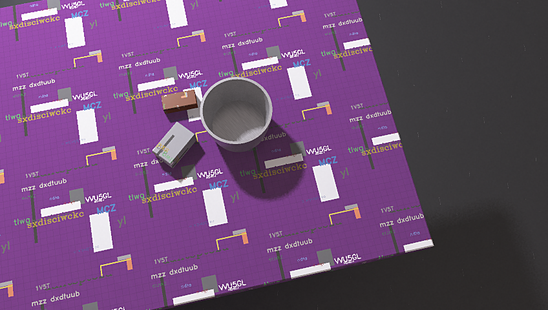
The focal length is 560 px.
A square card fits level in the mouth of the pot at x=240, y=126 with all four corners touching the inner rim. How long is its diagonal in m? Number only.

0.104

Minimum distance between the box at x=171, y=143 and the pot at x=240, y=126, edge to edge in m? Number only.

0.021

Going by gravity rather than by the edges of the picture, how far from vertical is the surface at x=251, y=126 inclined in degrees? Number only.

90

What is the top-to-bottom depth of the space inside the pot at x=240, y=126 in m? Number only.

0.064

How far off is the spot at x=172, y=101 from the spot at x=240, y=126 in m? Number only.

0.121

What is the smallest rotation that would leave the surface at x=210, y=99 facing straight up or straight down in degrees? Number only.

84

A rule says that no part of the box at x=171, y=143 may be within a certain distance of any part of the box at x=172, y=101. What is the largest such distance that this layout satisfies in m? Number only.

0.028

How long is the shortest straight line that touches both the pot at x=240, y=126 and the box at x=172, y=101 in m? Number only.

0.026

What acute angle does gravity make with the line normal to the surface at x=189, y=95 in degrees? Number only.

0

